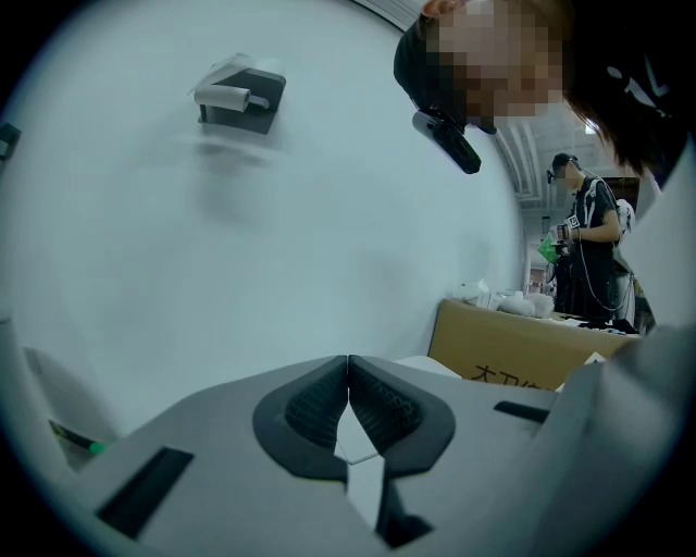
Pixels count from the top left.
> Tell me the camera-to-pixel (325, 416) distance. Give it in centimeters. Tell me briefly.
Estimated at 7.8 centimetres.
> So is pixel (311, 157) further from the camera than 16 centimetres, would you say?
Yes.
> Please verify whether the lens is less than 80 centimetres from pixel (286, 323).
Yes.
